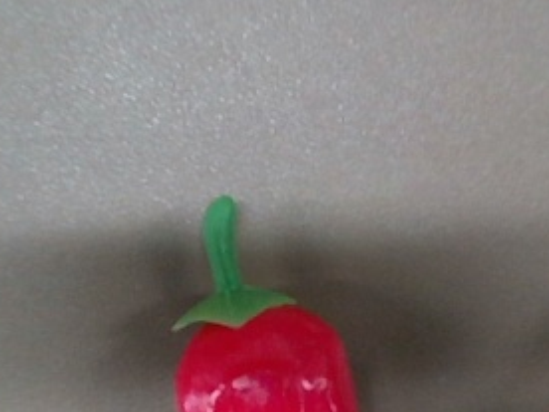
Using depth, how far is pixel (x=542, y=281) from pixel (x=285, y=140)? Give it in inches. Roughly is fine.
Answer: 2 inches.
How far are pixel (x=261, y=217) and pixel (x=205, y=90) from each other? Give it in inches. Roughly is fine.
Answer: 1 inch.
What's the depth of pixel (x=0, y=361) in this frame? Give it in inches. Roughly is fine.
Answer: 6 inches.
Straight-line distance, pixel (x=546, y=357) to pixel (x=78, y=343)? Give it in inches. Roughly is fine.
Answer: 4 inches.
